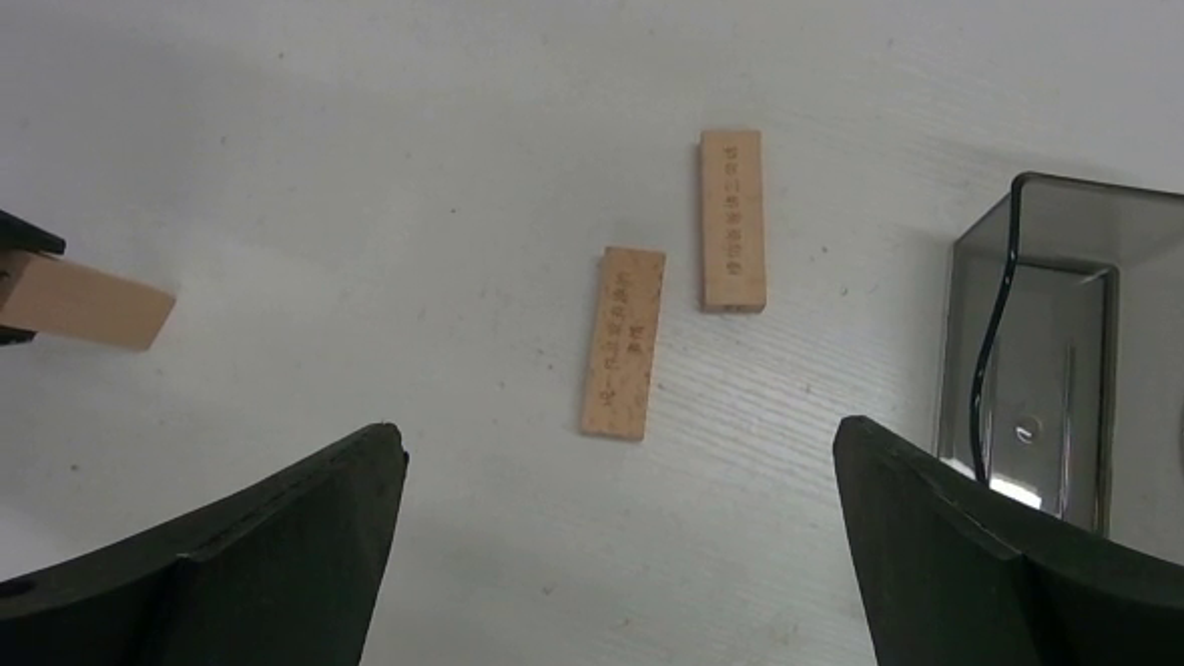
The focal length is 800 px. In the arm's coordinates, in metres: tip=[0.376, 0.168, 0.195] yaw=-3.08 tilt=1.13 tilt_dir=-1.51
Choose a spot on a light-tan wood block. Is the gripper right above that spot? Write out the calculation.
Light-tan wood block: at (55, 297)
Where the gripper would land: (631, 491)
Offset right in the picture: about -0.196 m
Offset up in the picture: about 0.062 m
Picture right, in the arm's axes = (cos(yaw), sin(yaw)) = (cos(-3.08), sin(-3.08)) = (-0.998, -0.062)
Picture up, in the arm's axes = (-sin(yaw), cos(yaw)) = (0.062, -0.998)
Move = offset right * picture right + offset up * picture up = -0.196 * (-0.998, -0.062) + 0.062 * (0.062, -0.998) = (0.199, -0.050) m
Goal = tip + move = (0.376, 0.168) + (0.199, -0.050) = (0.575, 0.118) m
Distance to move = sqrt(0.199^2 + (-0.050)^2) = 0.205 m
Lined up (within 0.02 m)? 0.205 >= 0.02, so no
